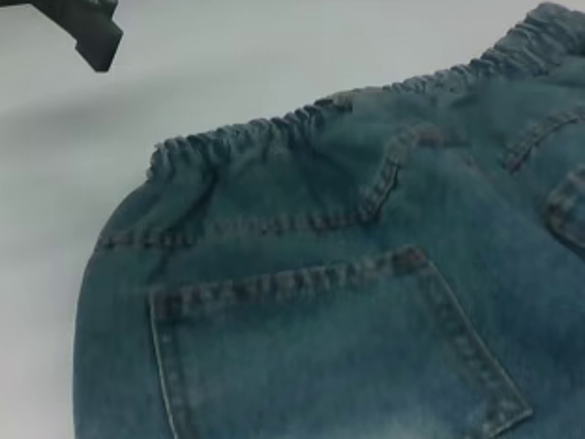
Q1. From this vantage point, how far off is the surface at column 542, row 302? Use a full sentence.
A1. The distance between the lens and the surface at column 542, row 302 is 43.5 centimetres.

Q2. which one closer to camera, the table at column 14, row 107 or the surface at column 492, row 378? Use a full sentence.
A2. Comparing the table at column 14, row 107 with the surface at column 492, row 378, the nearer to the camera is the surface at column 492, row 378.

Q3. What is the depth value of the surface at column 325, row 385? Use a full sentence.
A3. By my estimate, the surface at column 325, row 385 is 41.9 centimetres from the camera.

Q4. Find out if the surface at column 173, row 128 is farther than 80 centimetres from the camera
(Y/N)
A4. N

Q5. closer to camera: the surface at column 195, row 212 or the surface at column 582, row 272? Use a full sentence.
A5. In this photo, of the surface at column 195, row 212 and the surface at column 582, row 272, the one closer to the camera is the surface at column 582, row 272.

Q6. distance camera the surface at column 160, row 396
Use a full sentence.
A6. The camera sees the surface at column 160, row 396 at a depth of 42.2 centimetres.

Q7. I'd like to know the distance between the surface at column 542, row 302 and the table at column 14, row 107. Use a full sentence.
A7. The Euclidean distance from the surface at column 542, row 302 to the table at column 14, row 107 measures 35.5 centimetres.

